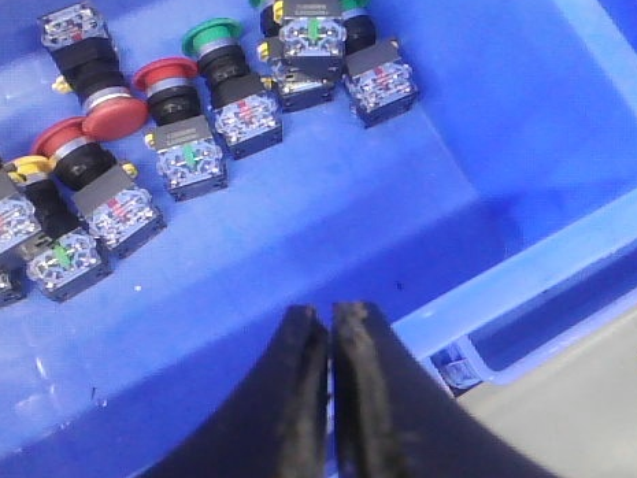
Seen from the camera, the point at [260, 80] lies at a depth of 38 centimeters.
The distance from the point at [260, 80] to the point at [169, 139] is 6 centimeters.
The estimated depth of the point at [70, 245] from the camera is 36 centimeters.
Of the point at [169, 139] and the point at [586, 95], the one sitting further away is the point at [169, 139].
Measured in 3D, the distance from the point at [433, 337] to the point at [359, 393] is 13 centimeters.
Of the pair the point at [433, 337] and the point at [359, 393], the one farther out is the point at [433, 337].
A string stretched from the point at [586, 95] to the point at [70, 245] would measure 26 centimeters.
